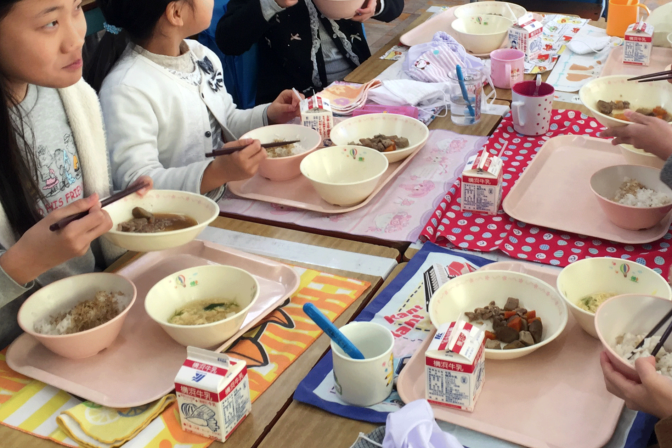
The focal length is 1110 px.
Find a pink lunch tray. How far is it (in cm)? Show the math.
Pixel: (142, 335)
Endpoints: (50, 384), (281, 263)
Apparent size = √((281 - 50)² + (384 - 263)²) = 261 px
Actual size ≈ 25.9 cm
Depth = focal length · actual size / apparent size = 1110 · 25.9 / 261 = 110.1 cm
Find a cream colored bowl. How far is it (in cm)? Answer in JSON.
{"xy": [636, 98], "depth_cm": 163.0}
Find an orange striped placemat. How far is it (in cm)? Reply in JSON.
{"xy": [166, 429], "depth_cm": 102.1}
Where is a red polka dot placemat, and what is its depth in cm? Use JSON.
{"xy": [537, 236], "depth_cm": 132.4}
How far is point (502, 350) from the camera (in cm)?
107.6
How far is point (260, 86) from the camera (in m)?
2.067
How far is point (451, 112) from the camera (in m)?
1.675
